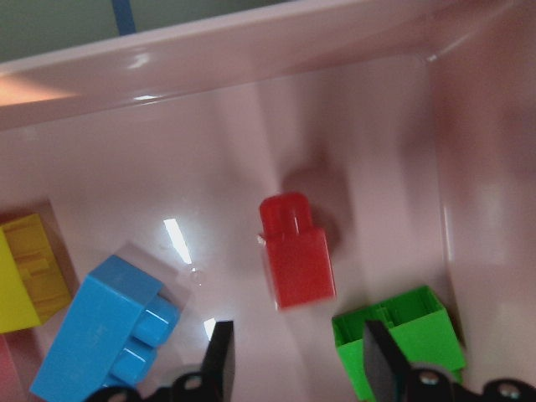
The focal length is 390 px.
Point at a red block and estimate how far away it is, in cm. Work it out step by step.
Pixel: (296, 247)
Opposite edges: (285, 193), (307, 303)
Size in pixels = sqrt((307 - 285)^2 + (303 - 193)^2) = 112 px
True size: about 5.7 cm
Distance from the camera = focal length * true size / size in pixels = 390 * 5.7 / 112 = 19.8 cm
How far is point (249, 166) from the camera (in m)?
0.23
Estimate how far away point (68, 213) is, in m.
0.24
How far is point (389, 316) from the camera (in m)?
0.23
